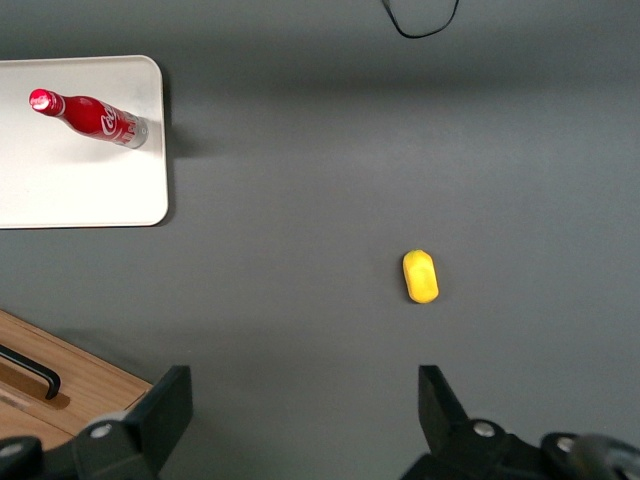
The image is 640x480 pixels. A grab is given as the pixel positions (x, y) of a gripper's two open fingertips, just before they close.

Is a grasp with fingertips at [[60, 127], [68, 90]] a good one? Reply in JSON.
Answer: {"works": true}

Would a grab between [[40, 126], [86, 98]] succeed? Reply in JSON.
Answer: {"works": true}

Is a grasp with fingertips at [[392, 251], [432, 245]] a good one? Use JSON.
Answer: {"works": false, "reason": "slips"}

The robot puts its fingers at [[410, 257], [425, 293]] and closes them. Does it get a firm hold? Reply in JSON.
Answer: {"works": false, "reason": "too_narrow"}

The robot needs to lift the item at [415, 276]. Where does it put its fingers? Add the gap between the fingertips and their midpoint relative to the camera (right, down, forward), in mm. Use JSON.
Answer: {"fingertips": [[398, 279], [437, 271]], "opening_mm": 61, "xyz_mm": [143, 54, 592]}

